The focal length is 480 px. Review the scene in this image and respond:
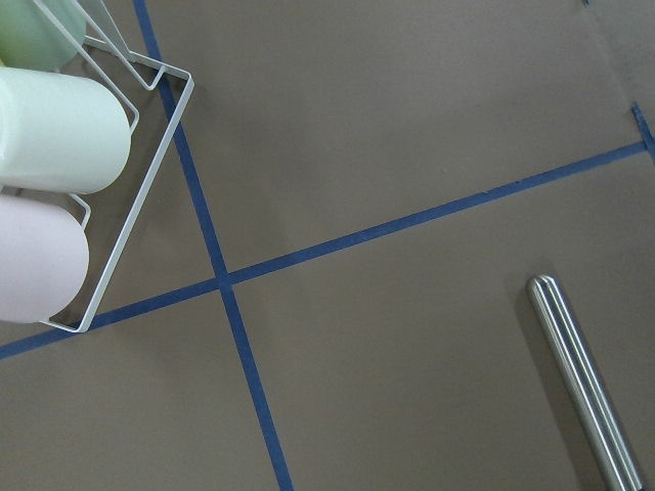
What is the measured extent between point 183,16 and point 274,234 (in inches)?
8.34

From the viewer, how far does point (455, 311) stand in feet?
1.285

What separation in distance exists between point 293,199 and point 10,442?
279 millimetres

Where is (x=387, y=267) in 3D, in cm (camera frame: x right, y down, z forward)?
(4.9, 1.6, 39.4)

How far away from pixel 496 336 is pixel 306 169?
0.210 meters

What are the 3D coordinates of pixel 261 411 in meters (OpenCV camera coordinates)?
(-0.051, 0.126, 0.366)

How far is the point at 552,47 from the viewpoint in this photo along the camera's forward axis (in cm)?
44.2

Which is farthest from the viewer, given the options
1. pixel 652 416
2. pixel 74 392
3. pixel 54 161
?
pixel 652 416

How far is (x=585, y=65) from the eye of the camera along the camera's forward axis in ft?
1.446

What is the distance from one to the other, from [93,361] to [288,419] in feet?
0.509

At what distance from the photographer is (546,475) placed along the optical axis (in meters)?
0.374

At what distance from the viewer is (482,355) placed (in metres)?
0.387

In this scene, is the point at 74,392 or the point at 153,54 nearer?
the point at 74,392

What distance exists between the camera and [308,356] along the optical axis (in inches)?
14.82

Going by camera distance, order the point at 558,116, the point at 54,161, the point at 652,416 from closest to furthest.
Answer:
1. the point at 54,161
2. the point at 652,416
3. the point at 558,116

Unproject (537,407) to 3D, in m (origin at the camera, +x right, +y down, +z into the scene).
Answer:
(0.169, 0.128, 0.383)

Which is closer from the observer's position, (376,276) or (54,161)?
(54,161)

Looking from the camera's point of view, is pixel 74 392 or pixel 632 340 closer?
pixel 74 392

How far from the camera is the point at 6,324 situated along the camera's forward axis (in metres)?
0.362

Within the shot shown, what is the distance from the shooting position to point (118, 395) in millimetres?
360

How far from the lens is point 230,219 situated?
391 mm

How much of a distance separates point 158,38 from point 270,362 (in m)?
0.294

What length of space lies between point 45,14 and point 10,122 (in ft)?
0.347
